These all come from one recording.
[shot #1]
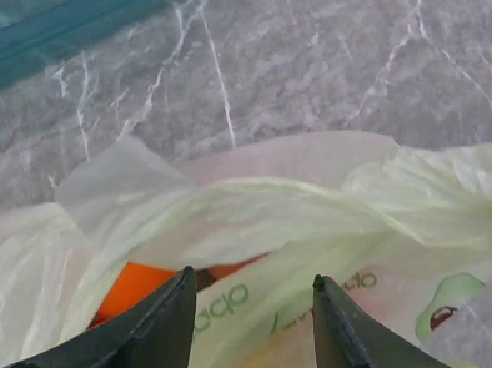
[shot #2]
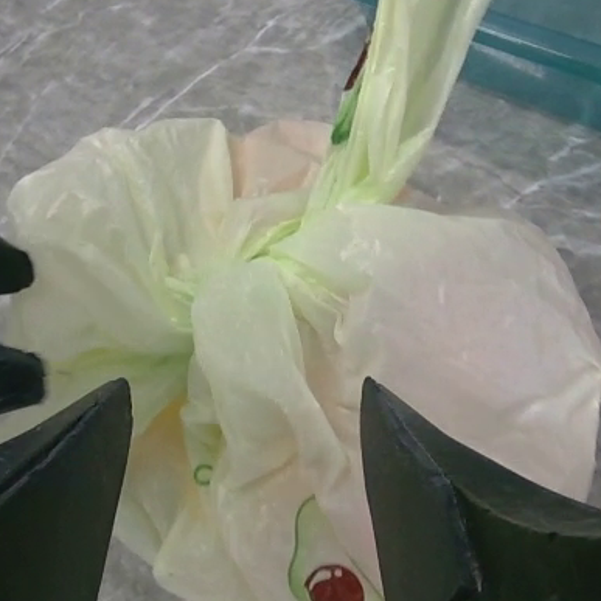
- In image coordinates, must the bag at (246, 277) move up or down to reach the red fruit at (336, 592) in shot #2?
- down
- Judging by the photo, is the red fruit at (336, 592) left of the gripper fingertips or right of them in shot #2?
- right
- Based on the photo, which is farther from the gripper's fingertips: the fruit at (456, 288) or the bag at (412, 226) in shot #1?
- the fruit
